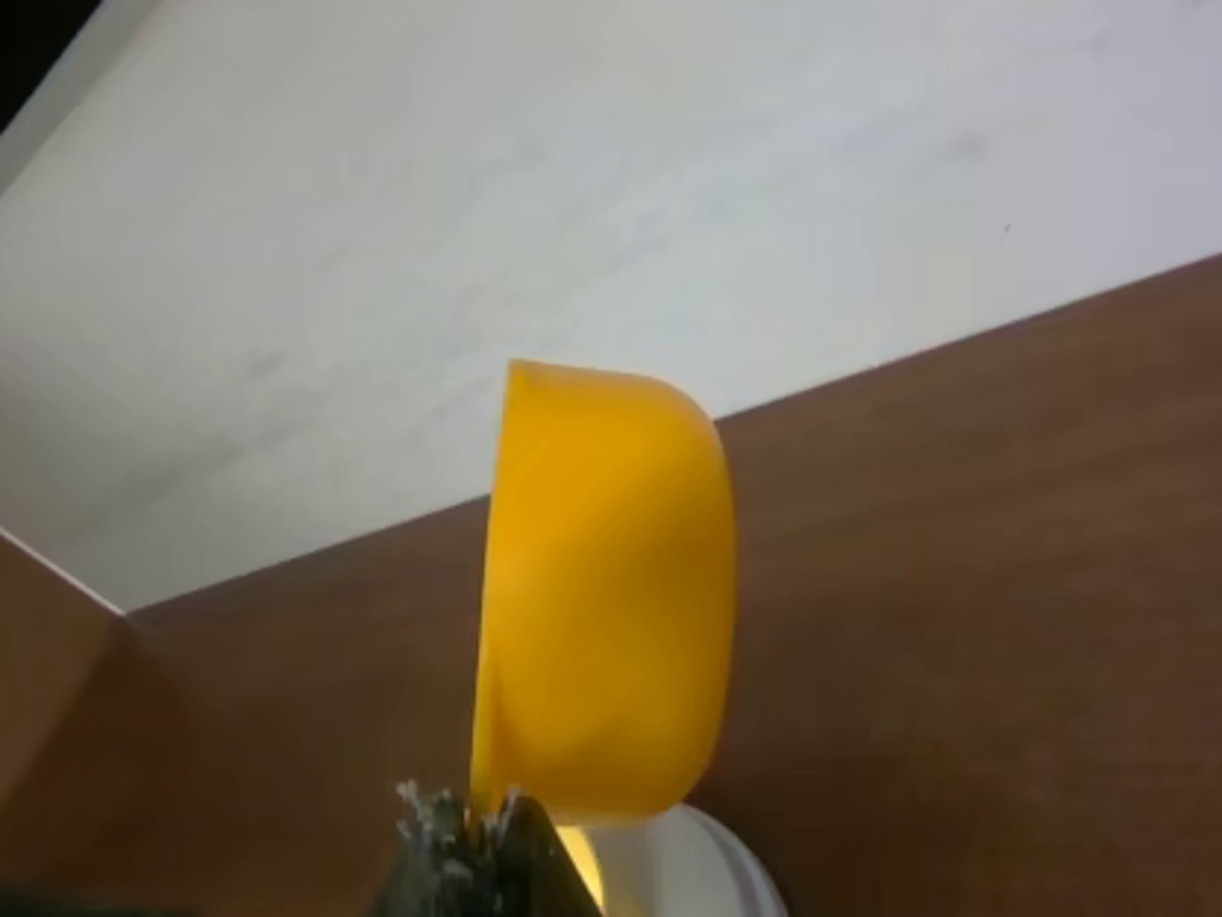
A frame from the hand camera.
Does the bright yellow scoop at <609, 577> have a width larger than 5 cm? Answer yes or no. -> no
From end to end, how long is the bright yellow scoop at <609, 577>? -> Roughly 5.3 cm at its longest.
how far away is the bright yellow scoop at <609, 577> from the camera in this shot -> Depth: 10.7 cm.
